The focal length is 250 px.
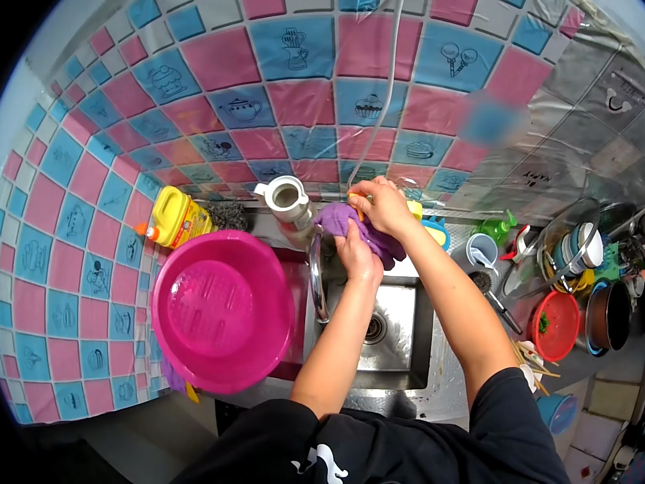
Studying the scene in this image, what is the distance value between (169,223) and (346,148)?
459mm

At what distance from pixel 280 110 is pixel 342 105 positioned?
0.313ft

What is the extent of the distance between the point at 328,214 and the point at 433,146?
221 millimetres

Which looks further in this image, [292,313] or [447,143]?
[292,313]

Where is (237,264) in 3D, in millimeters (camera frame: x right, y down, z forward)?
(-257, 66, 716)

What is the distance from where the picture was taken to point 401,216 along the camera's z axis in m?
0.354

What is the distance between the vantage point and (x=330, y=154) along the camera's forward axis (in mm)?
442

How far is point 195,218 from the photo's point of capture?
0.636 m

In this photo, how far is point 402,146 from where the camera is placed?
39.1cm

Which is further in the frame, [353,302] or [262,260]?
[262,260]

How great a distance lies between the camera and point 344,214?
1.376 ft

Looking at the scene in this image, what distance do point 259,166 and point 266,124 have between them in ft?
0.495

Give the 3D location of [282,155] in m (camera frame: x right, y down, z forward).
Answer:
(-0.080, -0.168, 0.458)

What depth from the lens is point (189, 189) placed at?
624 millimetres

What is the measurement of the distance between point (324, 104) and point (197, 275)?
0.602m

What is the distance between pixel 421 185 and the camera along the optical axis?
0.519 m

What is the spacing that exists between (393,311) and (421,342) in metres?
0.152

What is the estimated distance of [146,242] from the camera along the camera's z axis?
591 millimetres

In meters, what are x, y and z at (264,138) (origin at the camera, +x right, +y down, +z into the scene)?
(-0.109, -0.186, 0.412)

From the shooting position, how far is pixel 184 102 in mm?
305

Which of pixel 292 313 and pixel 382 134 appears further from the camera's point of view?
pixel 292 313
